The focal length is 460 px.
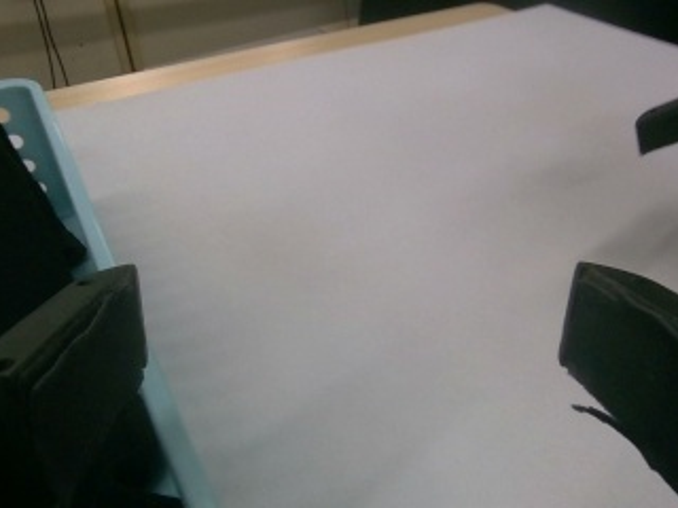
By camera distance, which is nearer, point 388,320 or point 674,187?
point 388,320

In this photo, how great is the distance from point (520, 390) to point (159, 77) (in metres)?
0.457

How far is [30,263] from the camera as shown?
0.681 feet

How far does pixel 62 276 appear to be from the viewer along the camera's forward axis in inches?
8.22

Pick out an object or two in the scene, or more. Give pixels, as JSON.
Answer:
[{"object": "perforated wall", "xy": [39, 128]}]

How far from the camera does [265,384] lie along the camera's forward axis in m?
0.209

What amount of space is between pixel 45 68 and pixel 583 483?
1538mm

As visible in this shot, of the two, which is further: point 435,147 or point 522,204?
point 435,147

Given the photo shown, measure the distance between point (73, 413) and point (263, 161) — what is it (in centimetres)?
28.8

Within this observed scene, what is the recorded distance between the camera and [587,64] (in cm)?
50.3

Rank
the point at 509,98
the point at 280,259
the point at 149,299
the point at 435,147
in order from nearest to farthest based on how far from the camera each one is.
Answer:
the point at 149,299 < the point at 280,259 < the point at 435,147 < the point at 509,98

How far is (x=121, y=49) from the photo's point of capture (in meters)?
1.360

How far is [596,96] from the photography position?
0.448 meters

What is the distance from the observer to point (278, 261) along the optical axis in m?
0.267

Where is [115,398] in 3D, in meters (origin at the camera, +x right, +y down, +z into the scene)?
(-0.040, 0.026, 0.079)

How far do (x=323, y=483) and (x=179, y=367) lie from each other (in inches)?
3.33

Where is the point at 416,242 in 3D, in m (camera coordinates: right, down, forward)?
(0.046, -0.007, 0.285)

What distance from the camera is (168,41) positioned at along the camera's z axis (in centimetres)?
144.7
